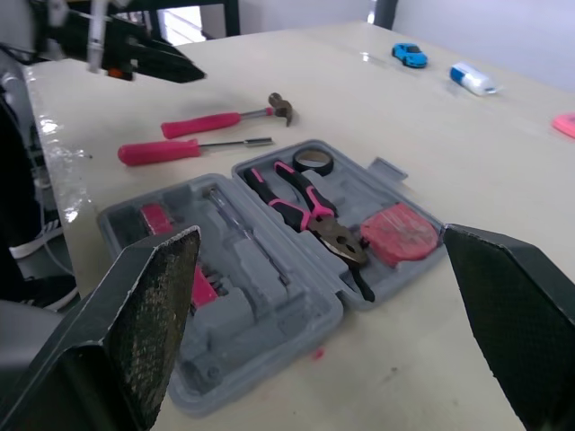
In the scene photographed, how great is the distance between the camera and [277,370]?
0.699 ft

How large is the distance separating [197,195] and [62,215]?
127 mm

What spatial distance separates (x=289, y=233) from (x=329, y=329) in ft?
0.303

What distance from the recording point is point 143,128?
1.486ft

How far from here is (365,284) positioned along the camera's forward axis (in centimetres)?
25.7

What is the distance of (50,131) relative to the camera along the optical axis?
44.7 centimetres

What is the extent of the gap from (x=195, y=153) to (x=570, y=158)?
0.457 m

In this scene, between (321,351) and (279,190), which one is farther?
(279,190)

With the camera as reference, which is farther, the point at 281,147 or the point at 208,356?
the point at 281,147

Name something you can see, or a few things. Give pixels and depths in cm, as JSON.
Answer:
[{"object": "black tape roll", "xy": [312, 161], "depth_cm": 38.1}, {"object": "pink tape measure", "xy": [401, 234], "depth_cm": 29.3}]

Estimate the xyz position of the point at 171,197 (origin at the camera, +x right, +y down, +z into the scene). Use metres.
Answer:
(-0.106, -0.017, 0.323)

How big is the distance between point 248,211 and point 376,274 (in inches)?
4.84

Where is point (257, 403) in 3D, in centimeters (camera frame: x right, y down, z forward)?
(-1.7, 10.8, 20.1)

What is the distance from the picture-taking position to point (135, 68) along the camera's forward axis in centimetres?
38.0

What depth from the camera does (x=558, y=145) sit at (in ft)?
1.483

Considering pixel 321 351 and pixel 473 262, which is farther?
pixel 321 351

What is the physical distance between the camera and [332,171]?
1.235 feet

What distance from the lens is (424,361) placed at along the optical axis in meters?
0.222
